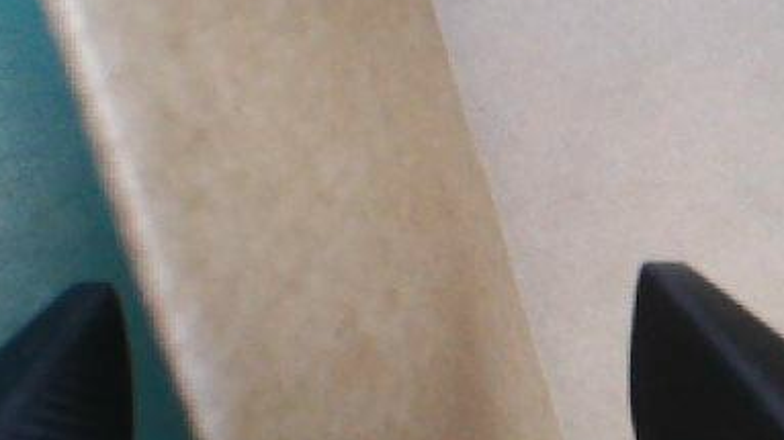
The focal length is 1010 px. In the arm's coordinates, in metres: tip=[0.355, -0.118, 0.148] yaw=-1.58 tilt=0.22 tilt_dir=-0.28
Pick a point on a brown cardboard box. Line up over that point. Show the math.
Brown cardboard box: pixel (725, 3)
Where the gripper would land: (355, 199)
Gap right in the image ~ 0.066 m
Gap up in the image ~ 0.035 m
Image right, in the arm's axes = (cos(yaw), sin(yaw)) = (cos(-1.58), sin(-1.58)) = (-0.009, -1.000)
Image up, in the arm's axes = (-sin(yaw), cos(yaw)) = (1.000, -0.009)
Move = gap right * image right + gap up * image up = 0.066 * (-0.009, -1.000) + 0.035 * (1.000, -0.009) = (0.034, -0.066) m
Goal = tip + move = (0.355, -0.118) + (0.034, -0.066) = (0.389, -0.184) m
Length of the move = sqrt(0.034**2 + (-0.066)**2) = 0.074 m
Lined up before the move (within 0.02 m)? 0.074 >= 0.02, so no
